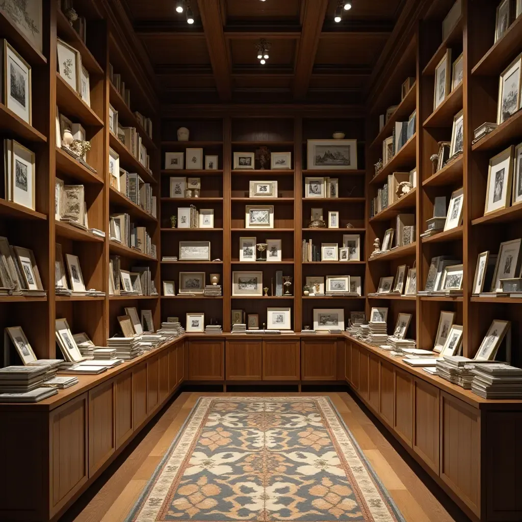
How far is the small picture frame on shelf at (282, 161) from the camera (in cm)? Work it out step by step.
Opposite edges: (270, 160), (291, 160)
Real span ≈ 28.9 cm
Apparent span = 291 − 270 = 21 px
Focal length ≈ 510 px
Depth = focal length × real span / apparent span = 510 × 28.9 / 21 = 701.9 cm
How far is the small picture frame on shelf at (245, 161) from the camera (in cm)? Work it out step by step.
Opposite edges: (233, 160), (254, 160)
Real span ≈ 29.8 cm
Apparent span = 254 − 233 = 21 px
Depth = focal length × real span / apparent span = 510 × 29.8 / 21 = 723.7 cm
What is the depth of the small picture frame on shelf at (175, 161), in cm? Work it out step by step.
Opposite edges: (164, 160), (184, 160)
Real span ≈ 26.5 cm
Apparent span = 184 − 164 = 20 px
Depth = focal length × real span / apparent span = 510 × 26.5 / 20 = 675.8 cm
